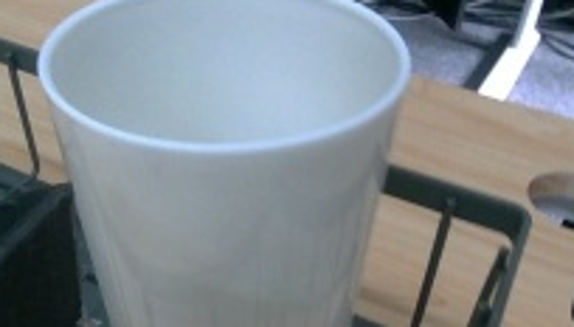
estimated depth of the upright cup @ <226, 193>:
10.1 cm
distance from camera to pixel <282, 100>:
16.1 cm
pixel <198, 80> distance from lens:
15.8 cm
